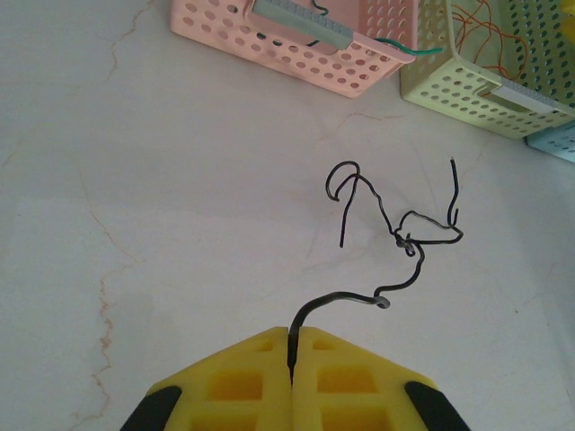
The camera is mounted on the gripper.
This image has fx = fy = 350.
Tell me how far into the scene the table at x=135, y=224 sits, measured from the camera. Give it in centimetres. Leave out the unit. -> 25.5
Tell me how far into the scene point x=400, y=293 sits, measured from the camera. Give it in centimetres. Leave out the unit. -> 33.3
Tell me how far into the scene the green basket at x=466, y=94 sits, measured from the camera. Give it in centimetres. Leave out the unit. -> 37.3
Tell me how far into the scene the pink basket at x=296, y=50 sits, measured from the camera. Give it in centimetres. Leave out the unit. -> 30.3
